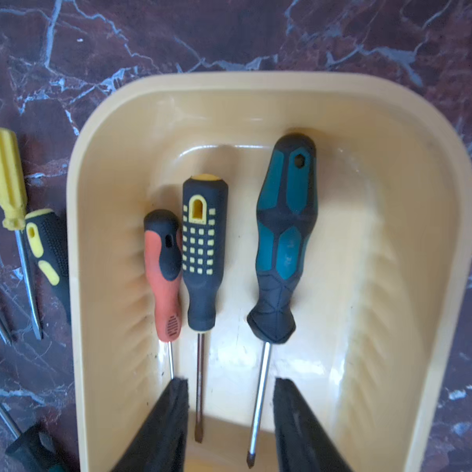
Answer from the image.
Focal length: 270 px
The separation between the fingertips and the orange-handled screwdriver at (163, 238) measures 9.1 cm.
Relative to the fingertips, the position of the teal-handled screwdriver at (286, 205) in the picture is higher.
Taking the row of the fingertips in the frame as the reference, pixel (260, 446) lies below it.
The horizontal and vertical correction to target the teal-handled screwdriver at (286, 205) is 2.8 cm to the right and 4.1 cm up.
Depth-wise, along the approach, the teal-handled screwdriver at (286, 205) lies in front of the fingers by 6.5 cm.
